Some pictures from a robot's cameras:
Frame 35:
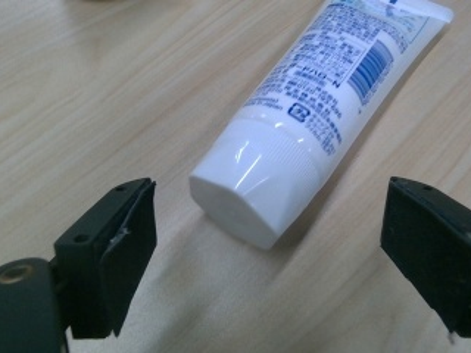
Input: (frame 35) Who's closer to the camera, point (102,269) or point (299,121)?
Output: It looks like point (102,269) is nearer.
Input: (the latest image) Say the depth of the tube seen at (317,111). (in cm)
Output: The camera is 10.1cm from the tube seen at (317,111).
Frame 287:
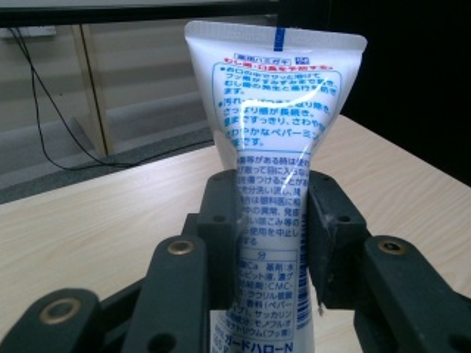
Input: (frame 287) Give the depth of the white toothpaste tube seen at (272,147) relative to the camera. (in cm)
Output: It's about 9.4cm away.
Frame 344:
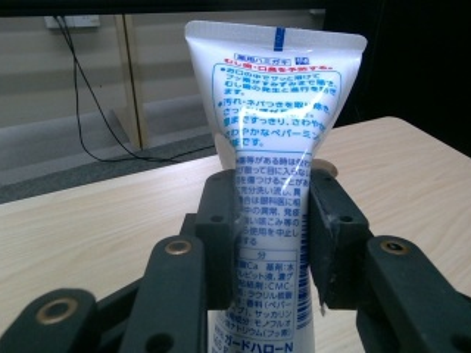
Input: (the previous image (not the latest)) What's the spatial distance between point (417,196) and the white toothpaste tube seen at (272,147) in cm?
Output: Close to 46.9cm.
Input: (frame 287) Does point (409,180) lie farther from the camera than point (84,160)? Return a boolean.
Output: False
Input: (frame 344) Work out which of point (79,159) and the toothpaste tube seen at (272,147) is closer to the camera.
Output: The toothpaste tube seen at (272,147) is nearer.
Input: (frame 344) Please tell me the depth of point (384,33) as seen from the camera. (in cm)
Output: That's 126.3cm.
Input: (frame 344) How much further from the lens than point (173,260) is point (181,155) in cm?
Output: Point (181,155) is 147.2cm farther back.
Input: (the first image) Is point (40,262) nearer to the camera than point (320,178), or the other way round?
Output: point (40,262)
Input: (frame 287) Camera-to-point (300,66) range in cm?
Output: The camera is 10.5cm from point (300,66).
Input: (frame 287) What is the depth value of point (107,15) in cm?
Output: Roughly 86.7cm.
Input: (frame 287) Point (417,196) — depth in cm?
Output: Maybe 47.9cm.
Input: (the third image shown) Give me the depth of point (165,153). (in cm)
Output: I'd estimate 153.0cm.
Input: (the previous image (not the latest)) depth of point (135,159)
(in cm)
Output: Point (135,159) sits about 155.1cm away.
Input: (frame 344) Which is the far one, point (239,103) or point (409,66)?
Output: It's point (409,66).
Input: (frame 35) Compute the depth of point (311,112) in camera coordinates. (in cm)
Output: About 10.1cm from the camera.
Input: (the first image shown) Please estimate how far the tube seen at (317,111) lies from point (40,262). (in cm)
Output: Looks like 8.5cm.
